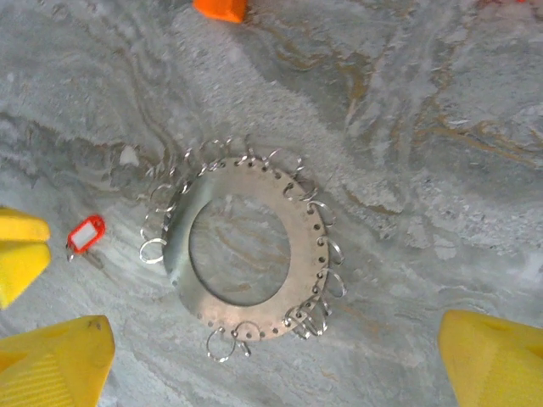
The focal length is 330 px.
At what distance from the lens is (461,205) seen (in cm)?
19.7

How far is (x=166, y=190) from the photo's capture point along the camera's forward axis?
276mm

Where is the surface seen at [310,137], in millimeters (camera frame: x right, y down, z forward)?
(26, -46, 228)

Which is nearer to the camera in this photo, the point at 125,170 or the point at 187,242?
the point at 187,242

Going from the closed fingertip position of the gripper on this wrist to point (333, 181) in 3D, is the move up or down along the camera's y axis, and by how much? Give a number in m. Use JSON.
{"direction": "up", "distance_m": 0.050}

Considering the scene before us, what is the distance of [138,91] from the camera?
0.28 m

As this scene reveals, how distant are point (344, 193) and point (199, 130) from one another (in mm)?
124

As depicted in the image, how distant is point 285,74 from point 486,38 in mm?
122

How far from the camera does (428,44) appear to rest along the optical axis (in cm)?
19.8

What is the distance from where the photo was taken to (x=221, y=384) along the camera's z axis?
26.8 centimetres

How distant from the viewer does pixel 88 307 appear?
320 mm

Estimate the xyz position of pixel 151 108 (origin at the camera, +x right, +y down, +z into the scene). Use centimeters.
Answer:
(-10.2, -8.0, 27.7)

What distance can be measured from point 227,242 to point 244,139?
8.0 cm

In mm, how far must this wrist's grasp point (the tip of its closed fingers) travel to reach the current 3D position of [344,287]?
134

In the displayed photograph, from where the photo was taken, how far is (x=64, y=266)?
0.33 meters

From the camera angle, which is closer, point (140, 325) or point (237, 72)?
point (237, 72)

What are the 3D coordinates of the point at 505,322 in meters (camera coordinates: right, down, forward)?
(0.057, 0.029, 0.081)

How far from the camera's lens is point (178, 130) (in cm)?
26.8

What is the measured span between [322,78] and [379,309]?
15.9 cm

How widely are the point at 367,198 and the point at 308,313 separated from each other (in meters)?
0.09

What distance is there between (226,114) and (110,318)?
0.721 ft

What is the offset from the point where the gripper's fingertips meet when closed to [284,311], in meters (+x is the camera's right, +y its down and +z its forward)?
(0.008, 0.043, 0.148)

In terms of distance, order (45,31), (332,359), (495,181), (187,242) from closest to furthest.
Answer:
(495,181), (332,359), (187,242), (45,31)

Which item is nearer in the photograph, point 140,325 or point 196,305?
point 196,305

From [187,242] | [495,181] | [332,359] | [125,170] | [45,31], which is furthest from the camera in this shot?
[45,31]

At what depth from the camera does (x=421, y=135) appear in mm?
203

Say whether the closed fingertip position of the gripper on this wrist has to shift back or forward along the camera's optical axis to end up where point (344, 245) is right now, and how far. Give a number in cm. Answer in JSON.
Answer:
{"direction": "forward", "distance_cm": 13.1}
